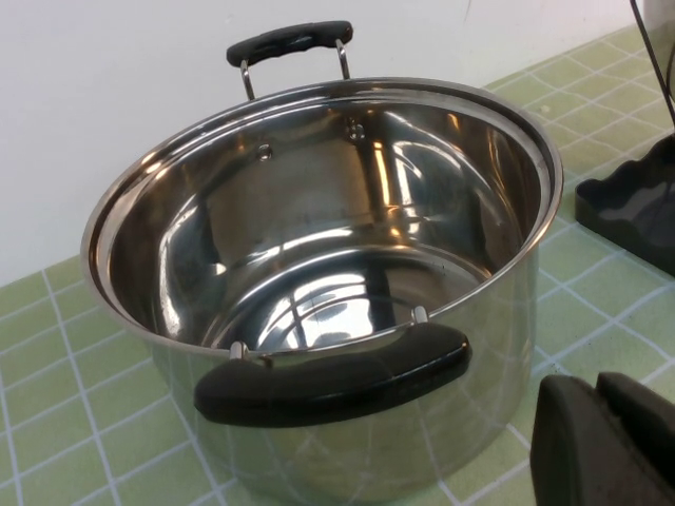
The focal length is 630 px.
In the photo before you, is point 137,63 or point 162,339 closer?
point 162,339

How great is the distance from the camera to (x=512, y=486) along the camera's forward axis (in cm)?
32.0

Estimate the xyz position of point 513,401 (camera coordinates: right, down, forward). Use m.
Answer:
(0.096, 0.075, 0.341)

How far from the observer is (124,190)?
1.168 feet

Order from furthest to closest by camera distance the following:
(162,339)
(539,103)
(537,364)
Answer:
(539,103)
(537,364)
(162,339)

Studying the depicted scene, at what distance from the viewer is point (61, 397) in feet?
1.398

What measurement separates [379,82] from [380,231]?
105 mm

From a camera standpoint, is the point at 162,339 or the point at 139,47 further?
the point at 139,47

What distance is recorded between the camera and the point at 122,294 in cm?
31.0

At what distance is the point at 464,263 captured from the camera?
16.56 inches

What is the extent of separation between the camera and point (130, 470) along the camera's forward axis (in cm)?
37.0

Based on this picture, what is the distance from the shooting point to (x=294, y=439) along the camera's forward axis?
27.3 cm

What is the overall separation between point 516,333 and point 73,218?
1.226 feet

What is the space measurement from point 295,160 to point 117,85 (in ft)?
0.530

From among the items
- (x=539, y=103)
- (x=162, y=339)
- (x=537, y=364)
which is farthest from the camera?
(x=539, y=103)

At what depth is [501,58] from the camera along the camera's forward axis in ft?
2.077

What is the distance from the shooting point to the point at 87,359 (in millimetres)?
450

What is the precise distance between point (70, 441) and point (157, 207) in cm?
15.7

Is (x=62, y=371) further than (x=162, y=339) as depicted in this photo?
Yes

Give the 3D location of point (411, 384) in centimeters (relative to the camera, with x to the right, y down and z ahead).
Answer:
(2.3, 3.6, 18.8)

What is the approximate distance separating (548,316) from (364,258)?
0.129 meters

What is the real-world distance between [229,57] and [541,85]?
0.347m

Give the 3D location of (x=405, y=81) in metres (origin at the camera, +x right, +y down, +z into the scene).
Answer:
(0.043, -0.108, 0.383)
